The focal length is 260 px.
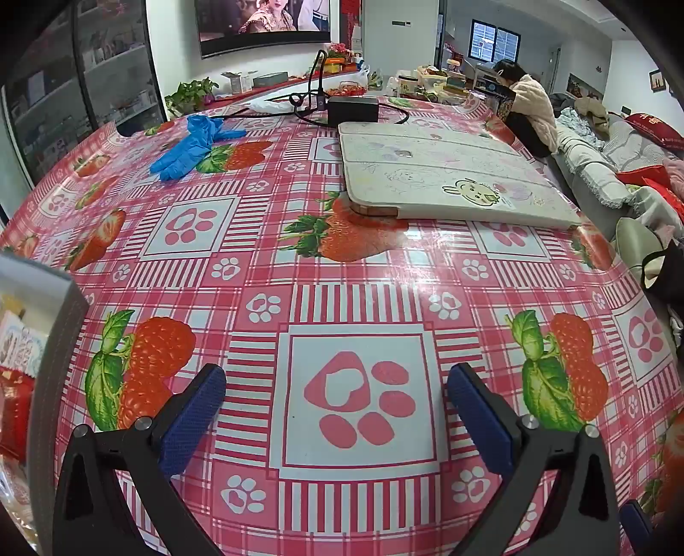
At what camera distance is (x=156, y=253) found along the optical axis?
0.193 meters

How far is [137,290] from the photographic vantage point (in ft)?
0.548

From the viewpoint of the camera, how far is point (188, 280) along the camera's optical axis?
0.173 m

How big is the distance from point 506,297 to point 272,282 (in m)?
0.166

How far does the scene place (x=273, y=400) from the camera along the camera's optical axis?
12.4 cm

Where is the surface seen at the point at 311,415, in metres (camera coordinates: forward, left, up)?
(0.119, 0.012, -0.061)

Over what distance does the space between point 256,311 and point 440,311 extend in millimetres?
115

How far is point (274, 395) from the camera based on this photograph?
0.411ft

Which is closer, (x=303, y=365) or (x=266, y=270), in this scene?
(x=303, y=365)

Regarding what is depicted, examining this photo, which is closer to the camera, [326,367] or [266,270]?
[326,367]

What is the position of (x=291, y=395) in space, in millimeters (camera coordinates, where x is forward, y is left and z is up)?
(125, 23, -53)

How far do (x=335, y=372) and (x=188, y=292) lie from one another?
0.385 feet

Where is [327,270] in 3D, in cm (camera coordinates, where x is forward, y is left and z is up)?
(17.6, 0.6, 1.4)

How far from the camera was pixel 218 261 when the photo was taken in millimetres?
184

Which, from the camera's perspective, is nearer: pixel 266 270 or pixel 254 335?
pixel 254 335

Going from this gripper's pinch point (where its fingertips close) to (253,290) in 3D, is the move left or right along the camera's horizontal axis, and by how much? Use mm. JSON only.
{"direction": "left", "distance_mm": 55}

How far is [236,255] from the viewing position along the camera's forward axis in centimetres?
18.7

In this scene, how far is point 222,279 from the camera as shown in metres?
0.173

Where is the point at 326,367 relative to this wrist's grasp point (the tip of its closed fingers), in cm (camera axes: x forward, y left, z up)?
(0.5, 0.5, -0.5)

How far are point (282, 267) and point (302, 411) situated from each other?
0.324 ft

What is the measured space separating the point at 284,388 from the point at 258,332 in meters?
0.038

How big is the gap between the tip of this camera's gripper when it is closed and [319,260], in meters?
0.078

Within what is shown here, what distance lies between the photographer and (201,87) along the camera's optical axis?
4.430ft

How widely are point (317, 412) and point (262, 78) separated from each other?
2.609 m
